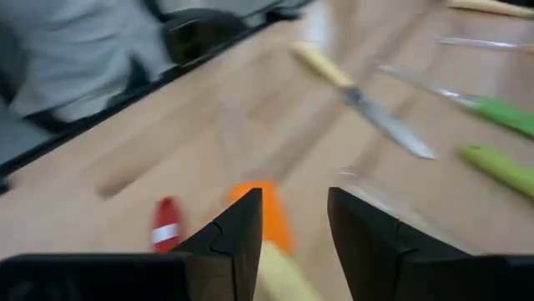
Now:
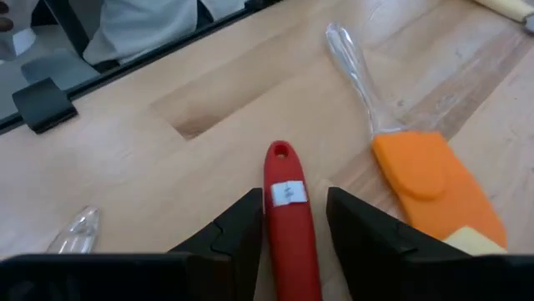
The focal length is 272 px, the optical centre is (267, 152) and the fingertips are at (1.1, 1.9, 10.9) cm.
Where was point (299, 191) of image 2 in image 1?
[174, 230]
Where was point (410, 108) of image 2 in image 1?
[263, 161]
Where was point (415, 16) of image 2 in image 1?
[280, 86]
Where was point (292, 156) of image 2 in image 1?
[173, 209]
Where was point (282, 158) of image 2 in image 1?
[166, 211]
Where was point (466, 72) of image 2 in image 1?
[302, 132]
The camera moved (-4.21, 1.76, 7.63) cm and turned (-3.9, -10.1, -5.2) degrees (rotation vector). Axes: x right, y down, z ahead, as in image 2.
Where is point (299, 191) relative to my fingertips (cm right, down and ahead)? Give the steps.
Same point in image 1: (174, 230)
Lens distortion: small
Without the rotation = (174, 230) rotated by (3.9, 10.1, 5.2) degrees = (221, 201)
Parallax in x = 221 - 299 = -78 px
Pixels from centre = 221 - 267 = -46 px
Depth = (focal length * move right - pixels from centre * move ahead) / parallax = (272 * (-4.21) - (-46) * 7.63) / (-78) = (-1145.12 - (-350.98)) / (-78) = -794.14 / (-78) = 10.2 cm
Right of the camera = (x - centre x) * depth / focal length = (299 - 267) * 10.2 / 272 = 1.2 cm
Down from the camera = (y - centre y) * depth / focal length = (191 - 152) * 10.2 / 272 = 1.5 cm
From the fingertips = (right, down, depth) - fingertips = (1.2, 1.5, 10.2) - (1.1, 1.9, 10.9) = (0.1, -0.4, -0.7) cm
Would closing now pinch that exact spot? yes
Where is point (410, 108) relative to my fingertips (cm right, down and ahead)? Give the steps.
Same point in image 1: (263, 161)
Lens distortion: small
Without the rotation = (263, 161) rotated by (3.9, 10.1, 5.2) degrees = (311, 144)
Parallax in x = 311 - 410 = -99 px
Pixels from centre = 311 - 267 = 44 px
Depth = (focal length * move right - pixels from centre * move ahead) / parallax = (272 * (-4.21) - 44 * 7.63) / (-99) = (-1145.12 - 335.72) / (-99) = -1480.84 / (-99) = 15.0 cm
Right of the camera = (x - centre x) * depth / focal length = (410 - 267) * 15.0 / 272 = 7.9 cm
Down from the camera = (y - centre y) * depth / focal length = (108 - 152) * 15.0 / 272 = -2.4 cm
From the fingertips = (right, down, depth) - fingertips = (7.9, -2.4, 15.0) - (1.1, 1.9, 10.9) = (6.8, -4.3, 4.1) cm
Would closing now pinch that exact spot? no
